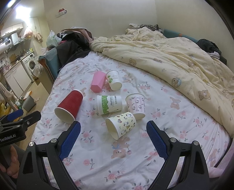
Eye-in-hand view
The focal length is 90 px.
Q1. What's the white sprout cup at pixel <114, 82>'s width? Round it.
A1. ~6 centimetres

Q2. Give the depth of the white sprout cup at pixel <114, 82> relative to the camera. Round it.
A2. ~38 centimetres

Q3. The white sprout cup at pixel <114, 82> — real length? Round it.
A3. ~10 centimetres

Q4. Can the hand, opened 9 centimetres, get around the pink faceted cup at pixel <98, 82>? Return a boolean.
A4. True

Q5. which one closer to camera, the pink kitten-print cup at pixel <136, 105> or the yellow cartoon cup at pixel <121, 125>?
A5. The yellow cartoon cup

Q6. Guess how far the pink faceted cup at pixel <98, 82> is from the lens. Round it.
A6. ~40 centimetres

